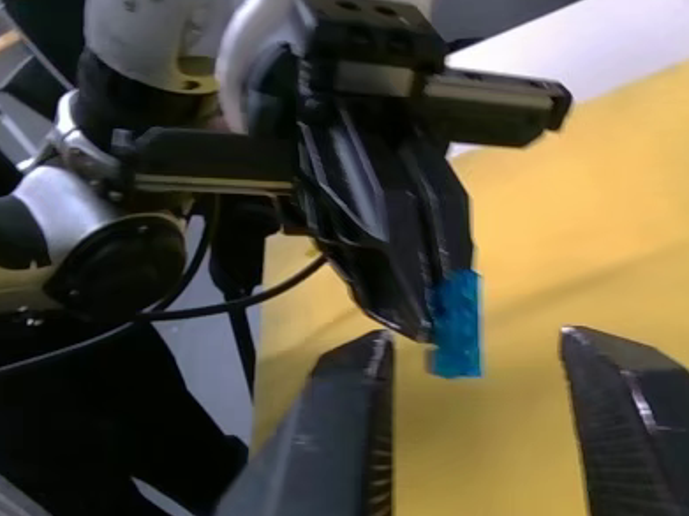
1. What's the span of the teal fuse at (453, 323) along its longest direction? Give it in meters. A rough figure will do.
around 0.02 m
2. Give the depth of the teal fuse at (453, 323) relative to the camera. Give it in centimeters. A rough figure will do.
around 13 cm
